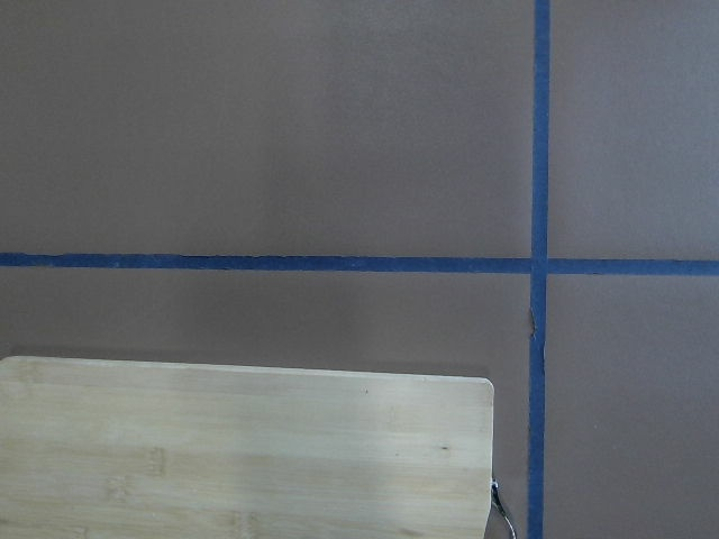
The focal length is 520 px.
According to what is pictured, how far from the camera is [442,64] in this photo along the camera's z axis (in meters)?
0.35

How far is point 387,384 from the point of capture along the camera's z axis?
33.9 cm

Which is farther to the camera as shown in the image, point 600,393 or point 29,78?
point 29,78

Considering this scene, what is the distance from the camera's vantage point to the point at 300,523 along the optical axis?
338 millimetres

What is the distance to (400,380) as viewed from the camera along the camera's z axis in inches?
13.34

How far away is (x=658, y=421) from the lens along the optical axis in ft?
1.12

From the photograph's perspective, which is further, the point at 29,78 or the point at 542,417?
the point at 29,78

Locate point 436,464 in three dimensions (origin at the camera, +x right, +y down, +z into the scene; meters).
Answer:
(0.049, 0.127, 0.335)

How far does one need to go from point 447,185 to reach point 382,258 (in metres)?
0.07

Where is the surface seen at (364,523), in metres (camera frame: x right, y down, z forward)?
(0.002, 0.166, 0.336)

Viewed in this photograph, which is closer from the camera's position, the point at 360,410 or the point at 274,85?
the point at 360,410

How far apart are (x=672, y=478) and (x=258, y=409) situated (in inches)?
10.86

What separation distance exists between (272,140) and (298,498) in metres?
0.24

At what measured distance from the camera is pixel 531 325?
348mm

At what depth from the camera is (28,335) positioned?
1.211 feet

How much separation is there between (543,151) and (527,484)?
0.732 feet

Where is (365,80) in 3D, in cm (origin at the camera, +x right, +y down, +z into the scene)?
(0.3, -13.0, 35.9)

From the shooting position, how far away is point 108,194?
1.208 feet

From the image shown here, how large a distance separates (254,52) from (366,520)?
32.6cm

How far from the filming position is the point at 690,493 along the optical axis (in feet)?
1.11

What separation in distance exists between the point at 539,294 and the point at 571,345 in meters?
0.04
